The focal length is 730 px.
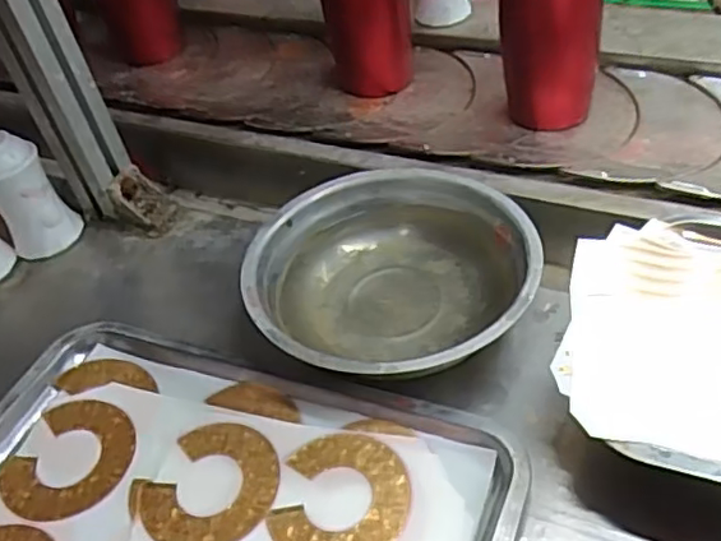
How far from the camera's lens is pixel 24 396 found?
1.669 feet

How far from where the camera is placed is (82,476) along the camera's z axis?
0.47 metres

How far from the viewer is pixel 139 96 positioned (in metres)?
0.76

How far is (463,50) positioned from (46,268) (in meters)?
0.46

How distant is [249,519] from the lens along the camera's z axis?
0.43m

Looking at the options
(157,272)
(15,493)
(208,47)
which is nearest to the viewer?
(15,493)

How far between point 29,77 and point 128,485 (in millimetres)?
327

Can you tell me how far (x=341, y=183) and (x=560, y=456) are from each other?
0.26m

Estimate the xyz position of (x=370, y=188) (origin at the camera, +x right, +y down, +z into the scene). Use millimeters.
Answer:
(8, -64, 569)

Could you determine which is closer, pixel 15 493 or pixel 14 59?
pixel 15 493

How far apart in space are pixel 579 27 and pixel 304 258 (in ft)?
0.96

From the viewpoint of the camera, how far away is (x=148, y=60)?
0.84 meters

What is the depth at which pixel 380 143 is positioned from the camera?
2.099 ft

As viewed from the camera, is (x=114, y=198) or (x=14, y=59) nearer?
(x=14, y=59)

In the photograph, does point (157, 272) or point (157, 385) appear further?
point (157, 272)

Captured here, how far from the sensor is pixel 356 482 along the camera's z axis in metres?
0.43

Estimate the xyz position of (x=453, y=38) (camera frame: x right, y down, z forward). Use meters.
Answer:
(0.099, -0.245, 0.771)

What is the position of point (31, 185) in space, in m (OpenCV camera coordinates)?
(-0.270, -0.070, 0.614)

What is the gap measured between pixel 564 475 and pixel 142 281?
38.3 cm

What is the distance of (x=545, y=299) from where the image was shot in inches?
20.60

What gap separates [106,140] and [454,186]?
0.30 meters

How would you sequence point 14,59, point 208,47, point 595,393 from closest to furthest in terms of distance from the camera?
point 595,393 → point 14,59 → point 208,47

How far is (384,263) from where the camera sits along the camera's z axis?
569 millimetres
